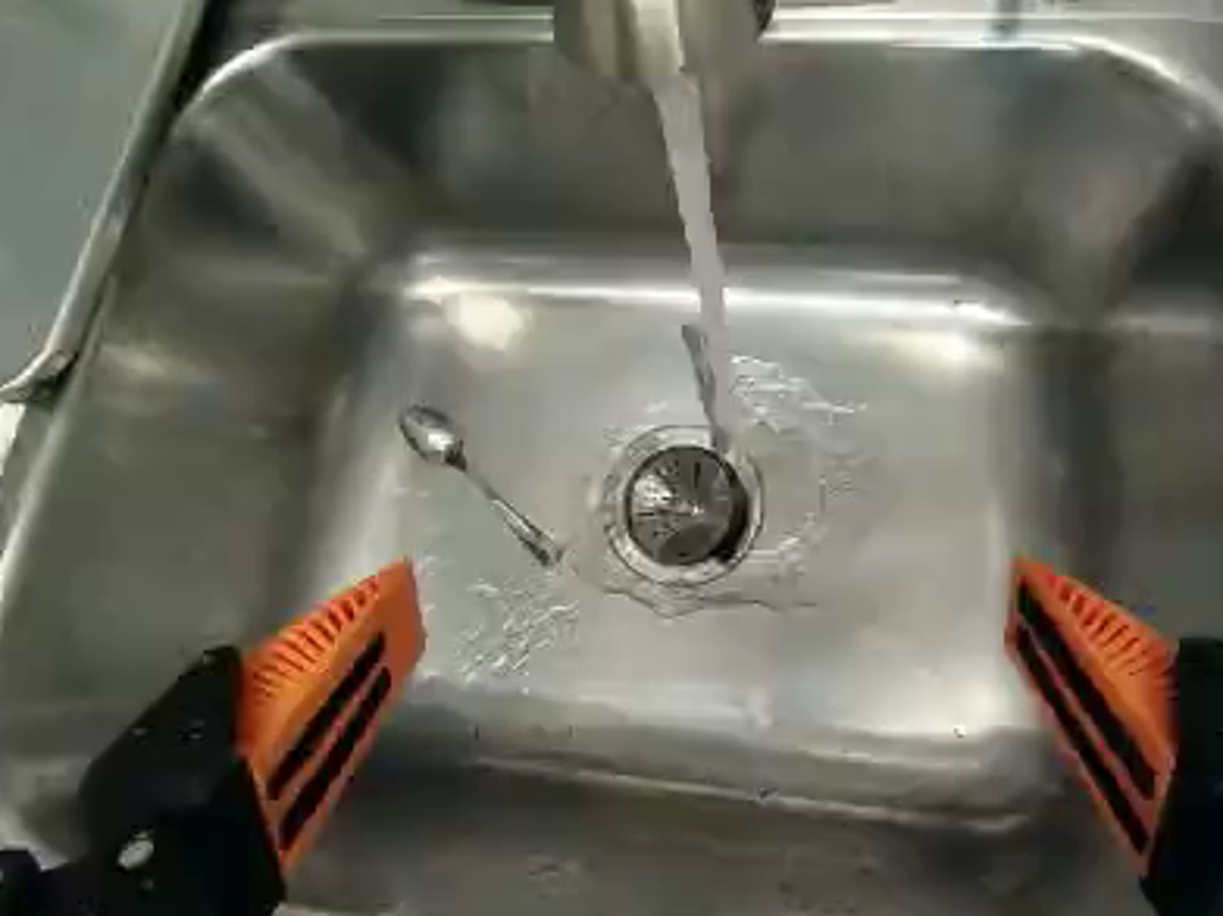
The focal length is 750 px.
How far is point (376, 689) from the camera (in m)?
0.162
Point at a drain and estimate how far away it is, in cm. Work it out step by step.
Pixel: (683, 508)
Opposite edges: (683, 429), (683, 583)
Span in pixels = 583 - 429 = 154 px
Physical span ≈ 10.8 cm
Depth = focal length × physical span / span in pixels = 750 × 10.8 / 154 = 52.6 cm
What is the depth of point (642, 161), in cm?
46.4
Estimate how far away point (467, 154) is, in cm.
47.4
